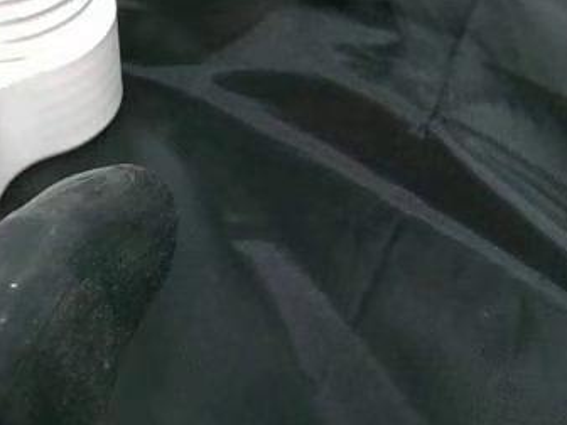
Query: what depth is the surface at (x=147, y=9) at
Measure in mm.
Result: approximately 215 mm
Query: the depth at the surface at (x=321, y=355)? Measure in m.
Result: approximately 0.148 m
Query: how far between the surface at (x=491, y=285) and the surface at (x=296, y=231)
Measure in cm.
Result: approximately 4.9 cm
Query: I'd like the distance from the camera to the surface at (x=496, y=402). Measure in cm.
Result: approximately 14.6 cm
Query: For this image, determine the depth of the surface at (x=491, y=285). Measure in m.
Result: approximately 0.162 m
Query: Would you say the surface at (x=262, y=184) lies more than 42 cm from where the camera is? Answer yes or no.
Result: no
